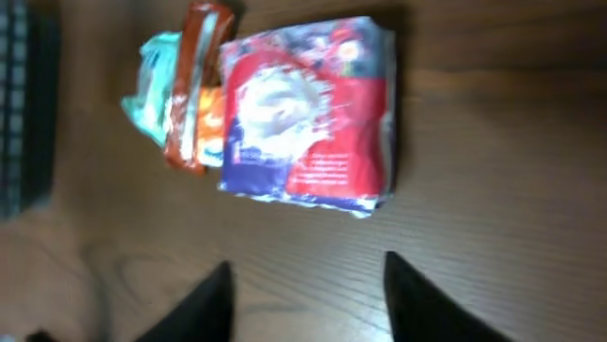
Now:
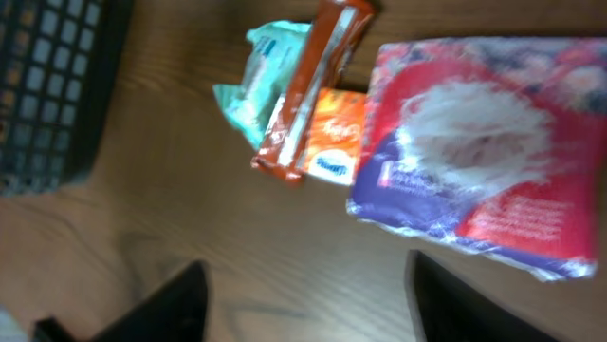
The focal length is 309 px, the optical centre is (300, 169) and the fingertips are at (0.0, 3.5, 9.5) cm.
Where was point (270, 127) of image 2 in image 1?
[167, 129]
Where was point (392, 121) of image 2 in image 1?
[233, 108]
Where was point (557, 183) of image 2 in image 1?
[339, 138]
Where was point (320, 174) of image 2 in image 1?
[208, 162]
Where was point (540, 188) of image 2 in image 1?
[329, 144]
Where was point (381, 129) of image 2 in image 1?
[229, 116]
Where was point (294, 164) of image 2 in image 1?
[193, 158]
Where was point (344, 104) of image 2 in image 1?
[215, 98]
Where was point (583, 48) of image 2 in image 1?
[346, 26]
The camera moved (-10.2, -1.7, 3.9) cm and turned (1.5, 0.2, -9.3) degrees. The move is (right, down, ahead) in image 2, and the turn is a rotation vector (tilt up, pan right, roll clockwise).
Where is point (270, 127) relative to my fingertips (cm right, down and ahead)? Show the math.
Same point in image 1: (167, 129)
Lens distortion: small
With the camera's turn undone = (167, 129) rotated by (-1.5, -0.2, 9.3) degrees = (174, 116)
Shift in x = 174 - 270 = -96 px
Pixels from centre = 174 - 300 = -126 px
Depth = (focal length * move right - pixels from centre * move ahead) / shift = (309 * (-10.2) - (-126) * 3.9) / (-96) = (-3151.8 - (-491.4)) / (-96) = -2660.4 / (-96) = 27.7 cm
Right of the camera = (x - centre x) * depth / focal length = (270 - 300) * 27.7 / 309 = -2.7 cm
Down from the camera = (y - centre y) * depth / focal length = (127 - 169) * 27.7 / 309 = -3.8 cm
From the fingertips = (right, down, depth) - fingertips = (-2.7, -3.8, 27.7) - (0.0, 3.5, 9.5) = (-2.7, -7.3, 18.2) cm
Is that point where the fingertips would close? no
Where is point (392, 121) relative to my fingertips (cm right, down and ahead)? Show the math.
Same point in image 1: (233, 108)
Lens distortion: small
With the camera's turn undone = (233, 108) rotated by (-1.5, -0.2, 9.3) degrees = (242, 106)
Shift in x = 242 - 392 = -150 px
Pixels from centre = 242 - 300 = -58 px
Depth = (focal length * move right - pixels from centre * move ahead) / shift = (309 * (-10.2) - (-58) * 3.9) / (-150) = (-3151.8 - (-226.2)) / (-150) = -2925.6 / (-150) = 19.5 cm
Right of the camera = (x - centre x) * depth / focal length = (392 - 300) * 19.5 / 309 = 5.8 cm
Down from the camera = (y - centre y) * depth / focal length = (121 - 169) * 19.5 / 309 = -3.0 cm
From the fingertips = (right, down, depth) - fingertips = (5.8, -3.0, 19.5) - (0.0, 3.5, 9.5) = (5.8, -6.5, 10.0) cm
Is that point where the fingertips would close? no
